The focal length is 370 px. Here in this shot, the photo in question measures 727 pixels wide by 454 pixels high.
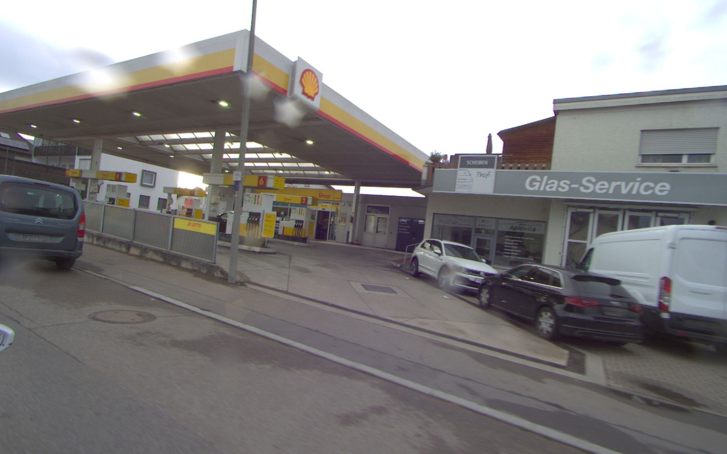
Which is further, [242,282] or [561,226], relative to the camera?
[561,226]

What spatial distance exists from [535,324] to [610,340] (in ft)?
4.54

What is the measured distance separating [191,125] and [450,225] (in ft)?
40.9

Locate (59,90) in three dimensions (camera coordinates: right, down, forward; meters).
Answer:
(-12.30, -5.66, 15.03)

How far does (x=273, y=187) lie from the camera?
14.2m

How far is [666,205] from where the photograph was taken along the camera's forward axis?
12.5m

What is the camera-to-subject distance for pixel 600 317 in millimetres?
6877

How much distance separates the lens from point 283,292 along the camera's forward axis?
8.54m

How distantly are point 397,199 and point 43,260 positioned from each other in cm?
2002

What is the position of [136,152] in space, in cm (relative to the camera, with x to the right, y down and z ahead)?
(-1632, -581, 2663)

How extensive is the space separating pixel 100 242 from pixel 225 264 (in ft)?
16.7

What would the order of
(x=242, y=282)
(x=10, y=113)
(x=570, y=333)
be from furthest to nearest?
(x=10, y=113)
(x=242, y=282)
(x=570, y=333)

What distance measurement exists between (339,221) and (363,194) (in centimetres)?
274

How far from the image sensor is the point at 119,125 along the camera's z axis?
18378 mm

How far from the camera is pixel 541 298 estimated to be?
765cm

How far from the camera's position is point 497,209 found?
16.2 m

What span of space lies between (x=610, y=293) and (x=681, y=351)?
253 cm

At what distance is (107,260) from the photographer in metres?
10.0

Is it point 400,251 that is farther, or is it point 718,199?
point 400,251

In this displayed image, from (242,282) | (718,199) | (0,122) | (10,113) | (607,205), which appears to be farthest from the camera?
(0,122)

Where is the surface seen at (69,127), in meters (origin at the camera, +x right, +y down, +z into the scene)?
(-16.00, -5.71, 20.25)

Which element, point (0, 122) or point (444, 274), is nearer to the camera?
point (444, 274)

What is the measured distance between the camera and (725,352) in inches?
308
